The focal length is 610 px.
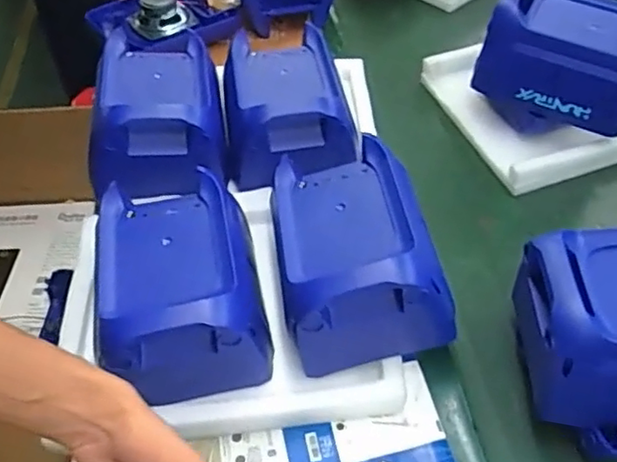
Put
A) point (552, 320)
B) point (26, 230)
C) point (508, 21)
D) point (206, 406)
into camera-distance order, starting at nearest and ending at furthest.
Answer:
1. point (552, 320)
2. point (206, 406)
3. point (508, 21)
4. point (26, 230)

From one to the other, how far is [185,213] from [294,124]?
191mm

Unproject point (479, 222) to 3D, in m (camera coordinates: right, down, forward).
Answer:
(0.241, -0.012, 0.847)

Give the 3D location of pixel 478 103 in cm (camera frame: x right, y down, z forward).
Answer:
(25.6, -19.2, 90.5)

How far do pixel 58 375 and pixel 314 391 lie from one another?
0.876 feet

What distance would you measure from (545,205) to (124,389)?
1.983 feet

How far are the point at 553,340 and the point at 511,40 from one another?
0.444 meters

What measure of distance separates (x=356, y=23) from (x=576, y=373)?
0.922 meters

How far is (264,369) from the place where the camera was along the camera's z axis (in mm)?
629

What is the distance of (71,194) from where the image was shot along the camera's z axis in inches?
48.24

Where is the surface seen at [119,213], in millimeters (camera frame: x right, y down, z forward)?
(-201, -19, 664)

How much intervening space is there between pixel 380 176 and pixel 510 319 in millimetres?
237

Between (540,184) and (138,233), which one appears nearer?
(138,233)

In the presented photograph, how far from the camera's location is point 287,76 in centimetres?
81.9

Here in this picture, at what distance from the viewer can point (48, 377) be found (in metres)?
0.409

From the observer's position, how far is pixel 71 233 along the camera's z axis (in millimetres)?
1174

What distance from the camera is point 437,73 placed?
37.67 inches

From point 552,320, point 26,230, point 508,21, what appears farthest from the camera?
point 26,230

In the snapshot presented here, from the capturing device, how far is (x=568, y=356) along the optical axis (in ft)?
1.706

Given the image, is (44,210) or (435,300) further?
(44,210)

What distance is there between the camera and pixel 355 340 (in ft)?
1.965

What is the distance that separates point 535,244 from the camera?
0.569m

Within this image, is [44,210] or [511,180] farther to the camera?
[44,210]
